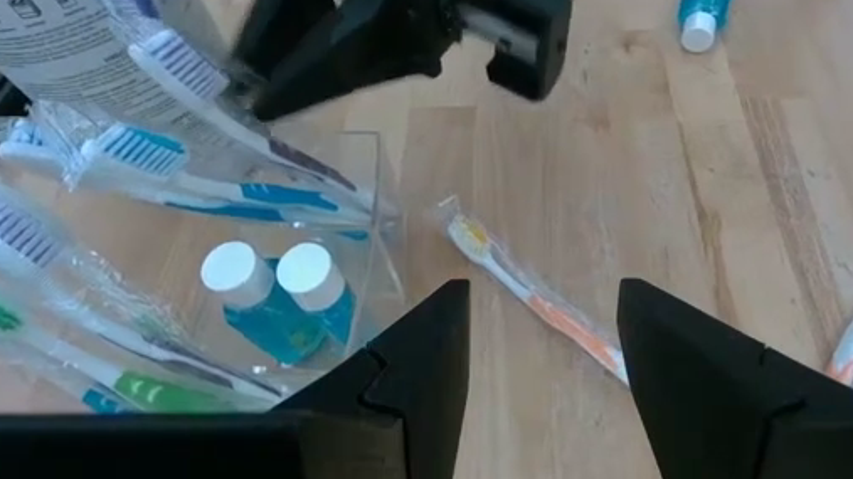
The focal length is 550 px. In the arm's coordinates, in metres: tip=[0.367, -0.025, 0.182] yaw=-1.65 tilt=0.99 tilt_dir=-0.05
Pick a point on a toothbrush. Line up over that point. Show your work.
Toothbrush: pixel (470, 236)
Spot straight below the gripper: (529, 472)
Error right in the picture ≈ -0.030 m
Error up in the picture ≈ 0.126 m
Picture right, in the arm's axes = (cos(yaw), sin(yaw)) = (cos(-1.65), sin(-1.65)) = (-0.079, -0.997)
Picture up, in the arm's axes = (-sin(yaw), cos(yaw)) = (0.997, -0.079)
Move = error right × picture right + error up × picture up = -0.030 × (-0.079, -0.997) + 0.126 × (0.997, -0.079) = (0.128, 0.020) m
Target = tip + move = (0.367, -0.025) + (0.128, 0.020) = (0.495, -0.005) m
Length of the move = √(0.128² + 0.020²) = 0.130 m
Lined up to begin with (within 0.02 m)? 0.130 ≥ 0.02, so no
